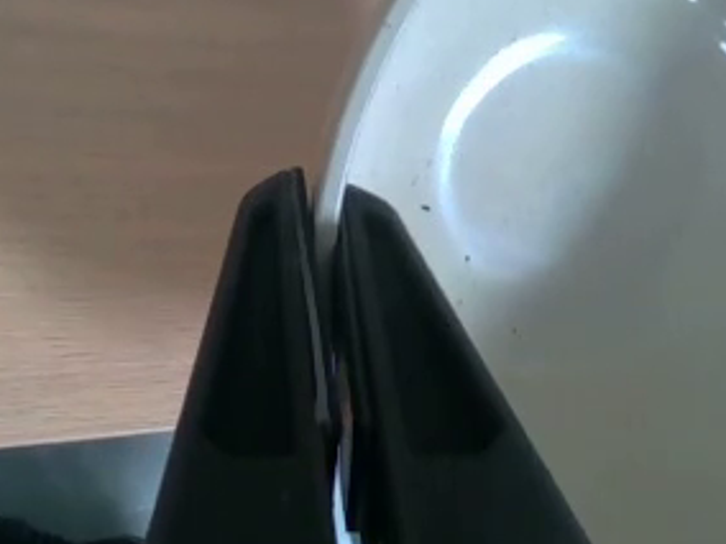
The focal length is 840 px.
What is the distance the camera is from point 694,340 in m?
0.182

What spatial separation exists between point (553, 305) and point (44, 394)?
0.108 metres

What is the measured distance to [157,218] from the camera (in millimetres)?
189

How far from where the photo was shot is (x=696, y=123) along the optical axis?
0.590 feet

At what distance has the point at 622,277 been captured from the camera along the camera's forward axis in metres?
0.183

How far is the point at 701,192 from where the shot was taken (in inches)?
7.21

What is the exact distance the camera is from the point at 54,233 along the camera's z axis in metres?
0.173

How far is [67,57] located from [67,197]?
32 millimetres

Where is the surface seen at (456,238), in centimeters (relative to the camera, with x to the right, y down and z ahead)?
(1.8, -0.7, 17.0)

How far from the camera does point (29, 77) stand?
6.81 inches

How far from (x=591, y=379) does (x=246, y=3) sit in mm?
124

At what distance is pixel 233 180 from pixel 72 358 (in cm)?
6.0

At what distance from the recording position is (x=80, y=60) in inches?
7.14

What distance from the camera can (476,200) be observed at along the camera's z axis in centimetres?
17.1

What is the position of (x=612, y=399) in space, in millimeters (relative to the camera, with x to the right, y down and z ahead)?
(50, 26, 178)

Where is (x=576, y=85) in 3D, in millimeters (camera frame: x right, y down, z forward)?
(42, -38, 172)

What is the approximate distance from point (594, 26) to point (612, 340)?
64 mm

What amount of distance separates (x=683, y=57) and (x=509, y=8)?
0.138 feet
